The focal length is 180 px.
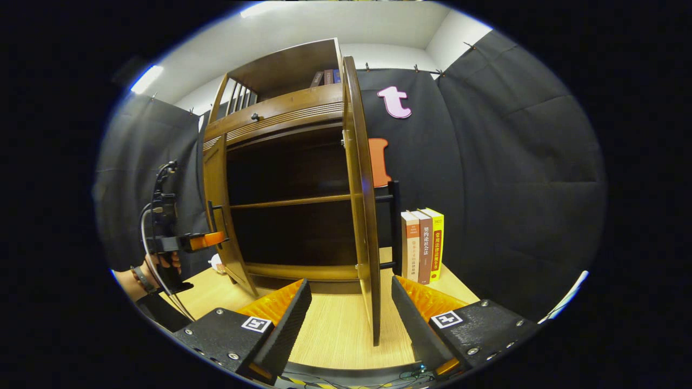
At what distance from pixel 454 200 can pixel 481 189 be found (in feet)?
0.626

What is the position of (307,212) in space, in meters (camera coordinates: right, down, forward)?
(-0.194, 0.076, 0.823)

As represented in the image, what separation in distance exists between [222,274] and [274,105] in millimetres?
871

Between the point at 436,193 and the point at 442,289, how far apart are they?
629 mm

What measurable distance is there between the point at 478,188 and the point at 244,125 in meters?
1.174

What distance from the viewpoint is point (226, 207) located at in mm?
307

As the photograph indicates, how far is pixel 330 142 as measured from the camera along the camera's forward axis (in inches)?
26.86

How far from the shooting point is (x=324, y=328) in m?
0.329

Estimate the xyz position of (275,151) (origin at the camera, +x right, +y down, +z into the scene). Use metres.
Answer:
(-0.315, -0.236, 0.687)

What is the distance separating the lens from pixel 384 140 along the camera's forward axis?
0.901 meters

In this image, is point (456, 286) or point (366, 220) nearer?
point (366, 220)

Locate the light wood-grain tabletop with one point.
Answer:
(330, 329)

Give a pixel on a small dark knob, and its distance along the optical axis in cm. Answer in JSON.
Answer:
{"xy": [254, 115], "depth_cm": 42.1}

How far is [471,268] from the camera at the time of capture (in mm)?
809

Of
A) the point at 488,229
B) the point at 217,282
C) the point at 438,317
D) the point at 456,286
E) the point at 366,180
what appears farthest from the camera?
the point at 488,229

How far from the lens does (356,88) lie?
0.149 metres

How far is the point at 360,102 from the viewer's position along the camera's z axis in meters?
0.151

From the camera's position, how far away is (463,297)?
34.0cm
